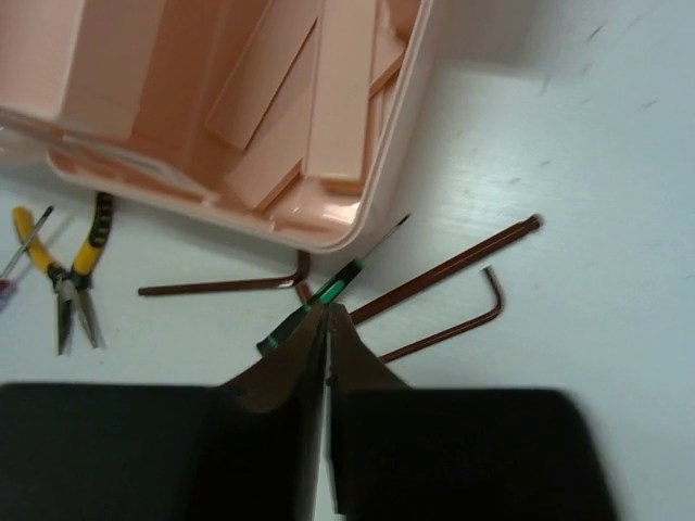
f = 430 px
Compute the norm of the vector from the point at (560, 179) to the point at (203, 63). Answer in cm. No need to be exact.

Roughly 29 cm in a straight line.

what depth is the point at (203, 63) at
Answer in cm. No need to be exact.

It's roughly 35 cm from the lens.

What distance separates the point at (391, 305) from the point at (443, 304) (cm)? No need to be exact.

roughly 4 cm

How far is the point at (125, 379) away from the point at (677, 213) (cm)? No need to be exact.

Roughly 44 cm in a straight line.

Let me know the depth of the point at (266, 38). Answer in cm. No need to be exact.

Roughly 34 cm from the viewpoint.

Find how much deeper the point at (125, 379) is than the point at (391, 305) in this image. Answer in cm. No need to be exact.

Approximately 7 cm.

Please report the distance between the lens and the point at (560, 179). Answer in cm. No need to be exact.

28 cm or so.

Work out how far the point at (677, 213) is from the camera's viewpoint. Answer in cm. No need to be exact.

It's 27 cm away.

